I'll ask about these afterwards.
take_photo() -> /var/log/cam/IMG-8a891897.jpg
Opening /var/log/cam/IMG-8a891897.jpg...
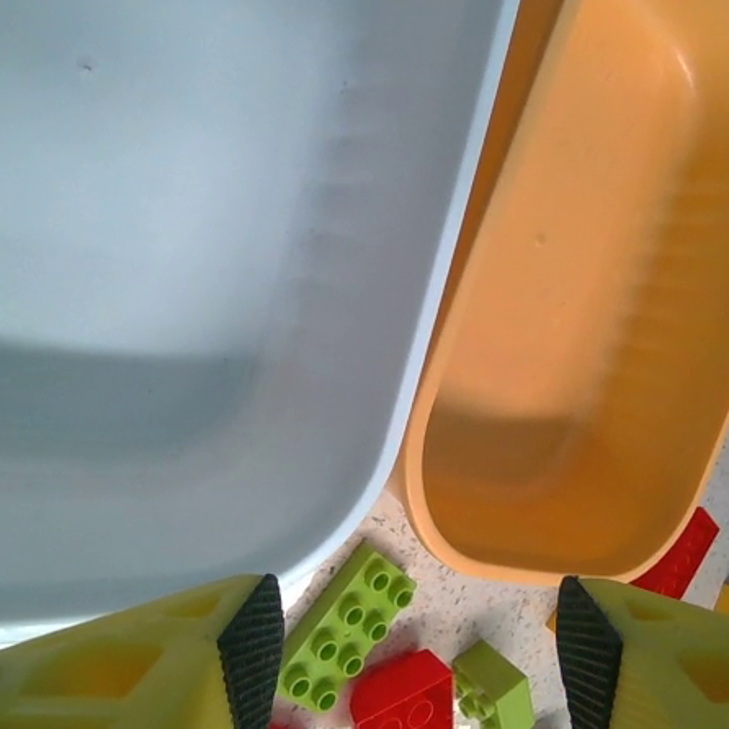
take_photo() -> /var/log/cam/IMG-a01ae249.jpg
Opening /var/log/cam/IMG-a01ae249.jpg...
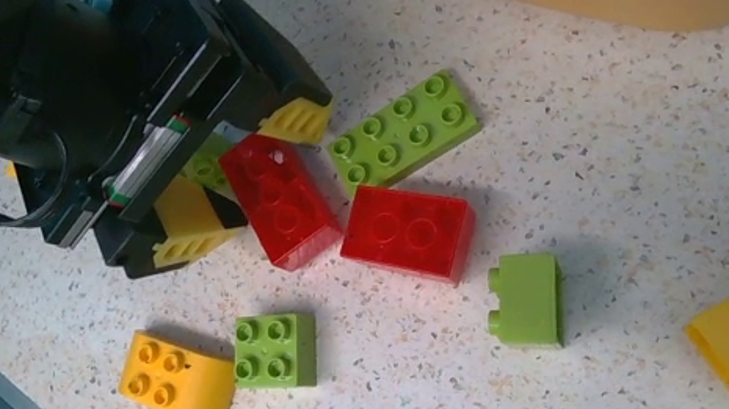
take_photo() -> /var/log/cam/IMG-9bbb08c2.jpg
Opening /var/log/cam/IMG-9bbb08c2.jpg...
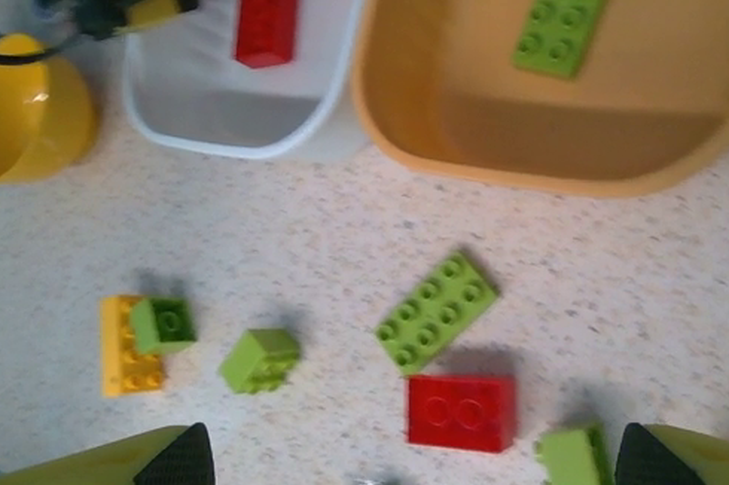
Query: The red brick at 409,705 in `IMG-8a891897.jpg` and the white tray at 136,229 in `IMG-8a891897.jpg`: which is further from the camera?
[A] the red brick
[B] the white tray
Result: A
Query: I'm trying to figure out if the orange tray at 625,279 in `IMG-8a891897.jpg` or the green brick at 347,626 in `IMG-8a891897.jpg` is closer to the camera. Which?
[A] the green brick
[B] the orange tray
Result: A
